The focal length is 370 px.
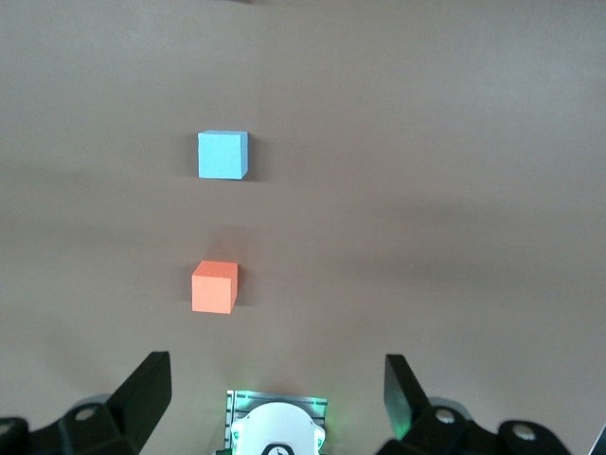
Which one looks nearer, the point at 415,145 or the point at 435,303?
the point at 415,145

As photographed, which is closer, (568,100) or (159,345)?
(568,100)

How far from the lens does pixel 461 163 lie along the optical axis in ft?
1.844

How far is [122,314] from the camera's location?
647 mm

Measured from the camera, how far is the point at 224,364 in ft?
2.243

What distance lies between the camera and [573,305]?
2.115 feet

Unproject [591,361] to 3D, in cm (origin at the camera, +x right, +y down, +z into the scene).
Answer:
(53.8, 25.0, 68.4)

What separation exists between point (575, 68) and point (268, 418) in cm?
75.6

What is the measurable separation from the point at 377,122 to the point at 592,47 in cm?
31.2

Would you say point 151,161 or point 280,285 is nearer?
point 151,161

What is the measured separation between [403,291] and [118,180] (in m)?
0.501

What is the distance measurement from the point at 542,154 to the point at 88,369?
87.0 cm

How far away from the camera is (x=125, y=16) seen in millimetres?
493

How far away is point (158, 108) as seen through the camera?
533mm

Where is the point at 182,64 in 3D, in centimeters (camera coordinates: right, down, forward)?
(-17.4, -23.2, 51.4)

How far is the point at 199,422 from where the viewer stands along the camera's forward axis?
2.392ft

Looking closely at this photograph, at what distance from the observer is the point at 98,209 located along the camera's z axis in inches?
22.96
